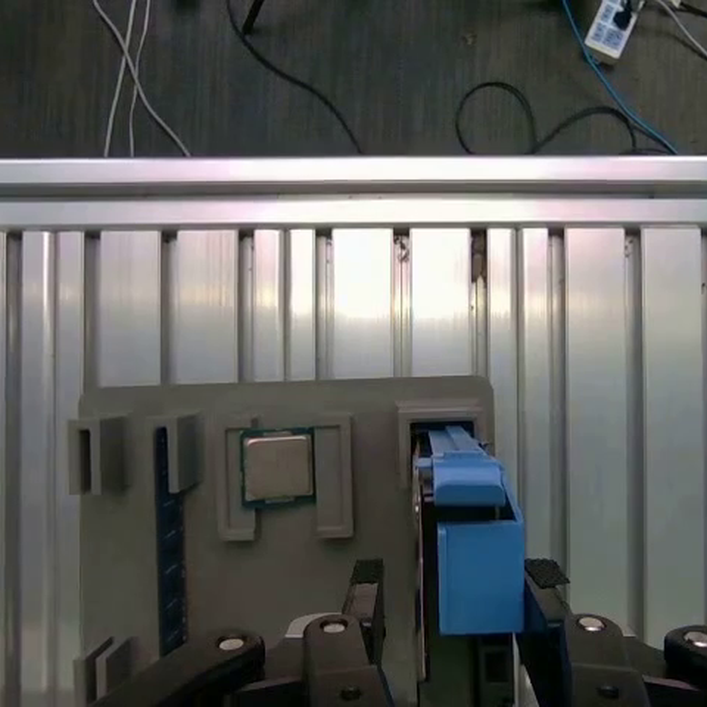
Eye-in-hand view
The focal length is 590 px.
| estimated width of the small silver chip | 3.2 cm. |
| the small silver chip depth value | 28.0 cm. |
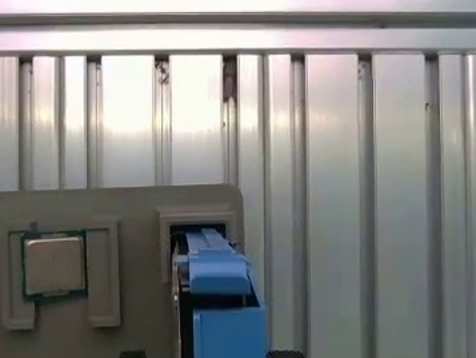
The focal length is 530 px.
| the small silver chip depth value | 28.9 cm. |
